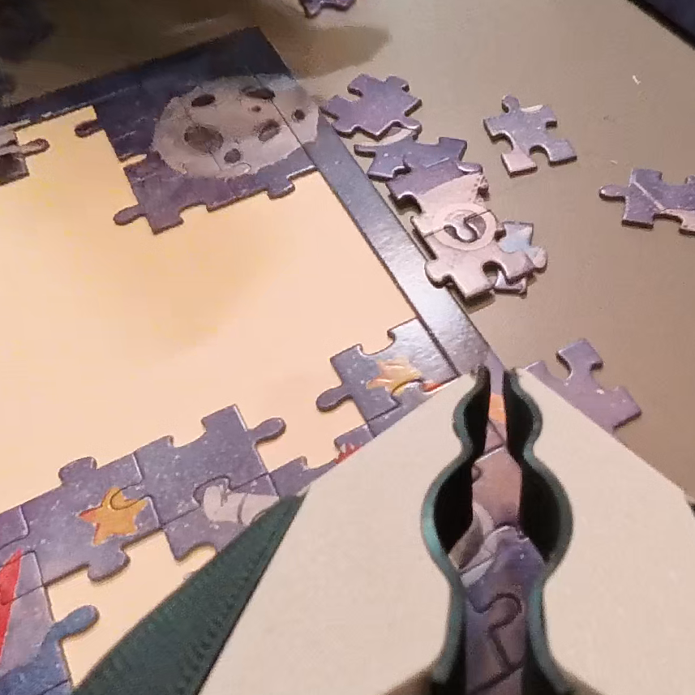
The point at 79,129 is how far from the camera? In centimeters, please. Just the number.
30.4

Can you tell if the point at 321,578 is closer to the camera than the point at 518,686? Yes or no?
Yes

If I'm looking through this camera, how far away is the point at 341,344? In centimeters, please. Just the number.
21.8

What is the depth value of the point at 313,49? In centimeters, please. Just the number.
31.2

Quick one: depth of the point at 480,130? In centimeters, please. Just the number.
26.4

depth from camera for the point at 405,148
In centimeters, please. Just the number.
26.5

